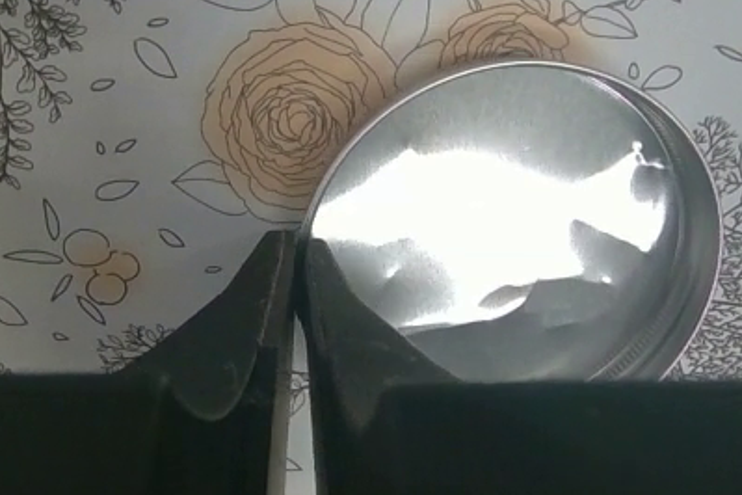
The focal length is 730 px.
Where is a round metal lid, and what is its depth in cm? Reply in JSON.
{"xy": [504, 214], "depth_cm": 15.3}
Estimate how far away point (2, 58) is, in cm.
13.7
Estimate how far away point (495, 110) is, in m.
0.14
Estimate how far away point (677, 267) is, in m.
0.16
